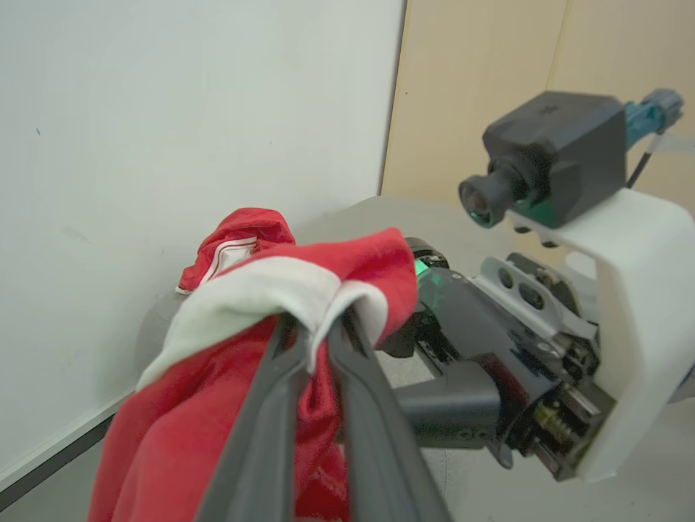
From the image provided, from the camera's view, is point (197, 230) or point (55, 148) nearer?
point (55, 148)

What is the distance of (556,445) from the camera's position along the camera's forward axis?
0.422 feet

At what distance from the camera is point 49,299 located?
0.520 metres

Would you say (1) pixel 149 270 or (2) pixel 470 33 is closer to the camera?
(1) pixel 149 270

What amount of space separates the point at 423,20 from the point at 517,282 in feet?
4.323

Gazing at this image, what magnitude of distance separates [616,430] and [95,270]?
707 mm

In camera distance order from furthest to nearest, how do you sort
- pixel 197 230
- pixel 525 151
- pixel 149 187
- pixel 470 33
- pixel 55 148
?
pixel 470 33 > pixel 197 230 > pixel 149 187 > pixel 55 148 > pixel 525 151

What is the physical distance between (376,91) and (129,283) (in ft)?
4.008

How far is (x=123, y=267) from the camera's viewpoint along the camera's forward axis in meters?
0.630

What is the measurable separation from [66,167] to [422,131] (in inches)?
44.78

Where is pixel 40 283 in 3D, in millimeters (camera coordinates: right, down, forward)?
(-485, 34, 502)

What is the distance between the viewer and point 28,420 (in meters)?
0.519

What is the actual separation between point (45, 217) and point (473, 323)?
0.625 meters

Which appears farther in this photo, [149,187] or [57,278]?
[149,187]

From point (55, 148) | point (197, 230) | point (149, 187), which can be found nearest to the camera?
point (55, 148)

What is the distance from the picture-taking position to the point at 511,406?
4.96 inches

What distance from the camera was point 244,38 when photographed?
0.785 meters

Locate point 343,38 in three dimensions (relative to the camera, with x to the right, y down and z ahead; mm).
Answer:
(-17, -715, 1164)

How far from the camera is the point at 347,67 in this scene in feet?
4.046

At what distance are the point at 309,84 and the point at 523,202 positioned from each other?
1068 mm

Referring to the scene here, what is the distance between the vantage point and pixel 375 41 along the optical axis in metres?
1.375

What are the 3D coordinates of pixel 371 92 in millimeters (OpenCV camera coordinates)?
(89, -663, 1442)

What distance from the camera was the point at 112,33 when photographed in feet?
1.733
